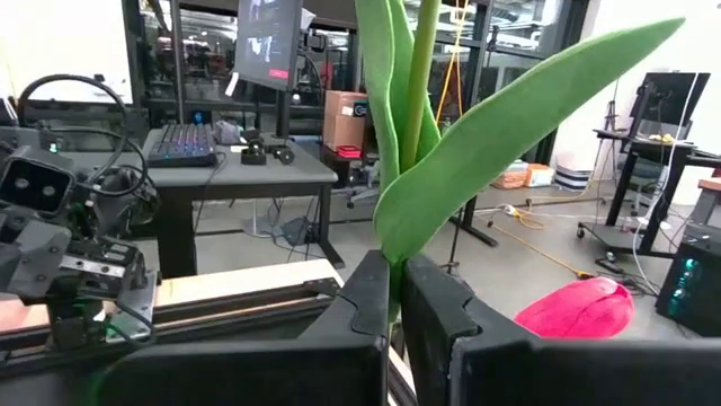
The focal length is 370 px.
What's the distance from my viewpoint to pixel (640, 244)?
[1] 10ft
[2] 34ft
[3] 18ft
1
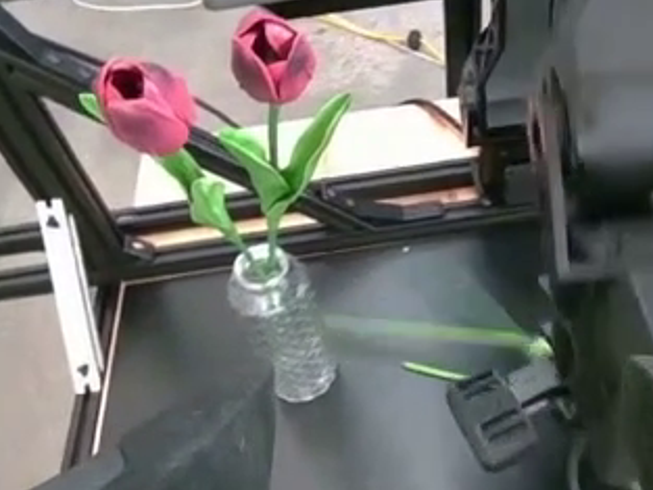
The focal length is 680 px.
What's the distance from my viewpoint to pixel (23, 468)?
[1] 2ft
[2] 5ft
2
